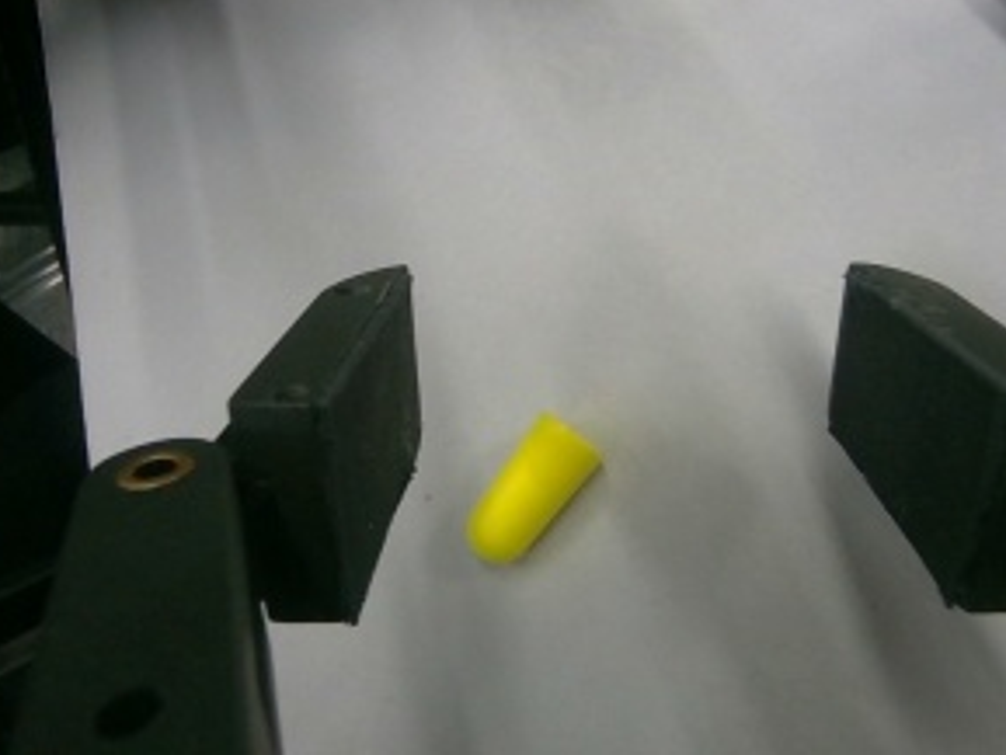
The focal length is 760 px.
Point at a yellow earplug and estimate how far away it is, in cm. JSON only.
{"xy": [534, 488], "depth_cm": 11.5}
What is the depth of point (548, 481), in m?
0.115
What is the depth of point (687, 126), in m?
0.147
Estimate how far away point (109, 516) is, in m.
0.064
